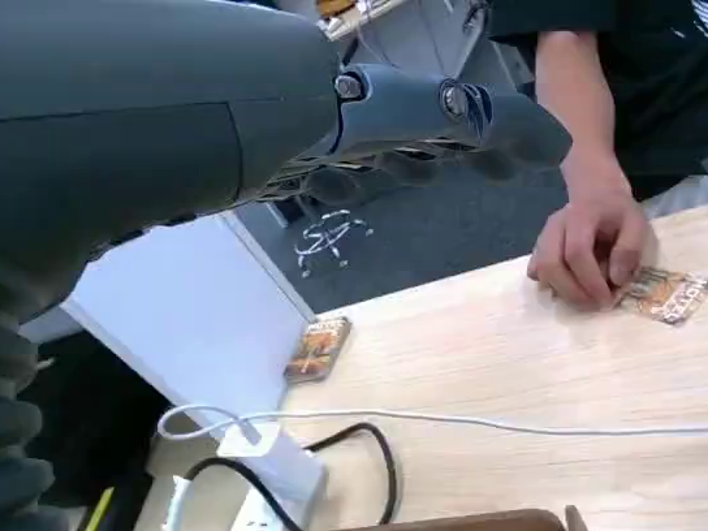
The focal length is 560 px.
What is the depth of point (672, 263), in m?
0.440
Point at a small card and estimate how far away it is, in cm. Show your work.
Pixel: (669, 296)
Endpoints: (622, 288), (702, 303)
Apparent span = √((702 − 622)² + (303 − 288)²) = 81 px
True span ≈ 6.0 cm
Depth = focal length × true span / apparent span = 560 × 6.0 / 81 = 41.5 cm
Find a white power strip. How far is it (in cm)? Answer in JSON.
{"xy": [257, 522], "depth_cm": 41.9}
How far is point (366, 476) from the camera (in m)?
0.432
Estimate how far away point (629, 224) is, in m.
0.446
